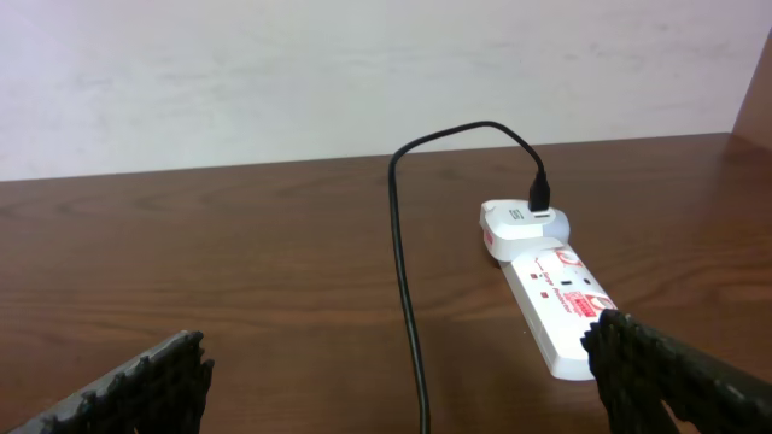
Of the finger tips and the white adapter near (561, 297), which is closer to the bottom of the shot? the finger tips
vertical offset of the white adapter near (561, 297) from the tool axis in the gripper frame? down 4.4 inches
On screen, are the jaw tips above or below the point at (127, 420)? above
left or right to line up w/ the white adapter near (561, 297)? right
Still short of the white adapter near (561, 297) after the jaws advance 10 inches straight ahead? no
